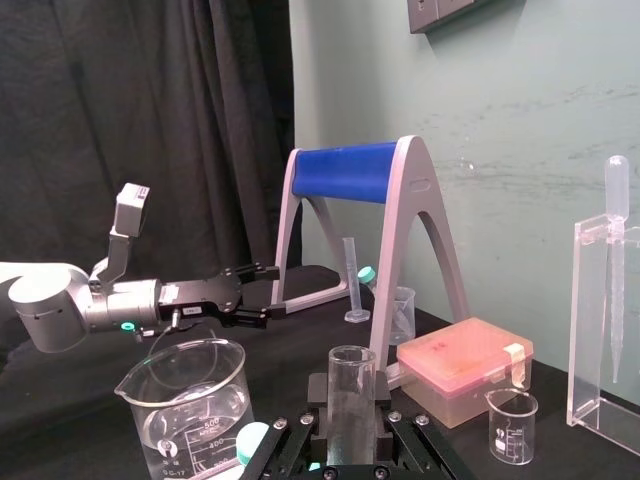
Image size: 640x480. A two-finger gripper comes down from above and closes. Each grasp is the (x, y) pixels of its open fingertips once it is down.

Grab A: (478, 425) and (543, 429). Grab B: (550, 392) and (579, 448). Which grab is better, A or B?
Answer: A

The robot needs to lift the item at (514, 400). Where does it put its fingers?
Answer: [[473, 424], [551, 437]]

